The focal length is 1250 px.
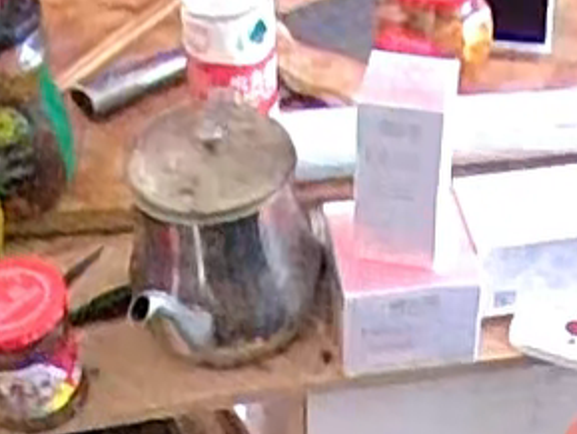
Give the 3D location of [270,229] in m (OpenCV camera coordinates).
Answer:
(-0.011, 0.007, 0.785)

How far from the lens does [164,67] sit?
1149mm

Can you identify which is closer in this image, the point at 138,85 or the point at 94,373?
the point at 94,373

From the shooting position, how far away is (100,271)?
930 millimetres

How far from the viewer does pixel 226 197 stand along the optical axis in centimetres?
76.7

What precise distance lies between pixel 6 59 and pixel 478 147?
35.4cm

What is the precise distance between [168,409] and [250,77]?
276 mm

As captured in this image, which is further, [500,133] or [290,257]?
[500,133]

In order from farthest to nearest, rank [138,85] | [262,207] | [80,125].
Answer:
[138,85] > [80,125] > [262,207]

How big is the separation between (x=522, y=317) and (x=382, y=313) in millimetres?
105

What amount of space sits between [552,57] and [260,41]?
30.0 centimetres

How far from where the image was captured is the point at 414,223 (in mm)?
791

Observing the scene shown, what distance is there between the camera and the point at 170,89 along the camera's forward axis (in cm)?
115.5

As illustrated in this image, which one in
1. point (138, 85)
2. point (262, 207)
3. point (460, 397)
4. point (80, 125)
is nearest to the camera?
point (262, 207)

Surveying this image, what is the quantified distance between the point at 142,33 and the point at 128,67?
140 millimetres

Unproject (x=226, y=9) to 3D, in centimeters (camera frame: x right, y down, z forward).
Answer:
(-4.7, -15.9, 95.3)

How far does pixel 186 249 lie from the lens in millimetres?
776

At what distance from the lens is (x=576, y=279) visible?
0.865 meters

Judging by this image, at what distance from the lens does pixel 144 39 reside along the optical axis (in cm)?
128.3

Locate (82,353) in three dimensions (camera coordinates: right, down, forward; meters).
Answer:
(-0.137, 0.090, 0.836)

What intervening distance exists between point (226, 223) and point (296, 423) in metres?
0.236

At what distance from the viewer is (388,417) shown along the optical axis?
3.117ft

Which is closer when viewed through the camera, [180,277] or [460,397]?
[180,277]
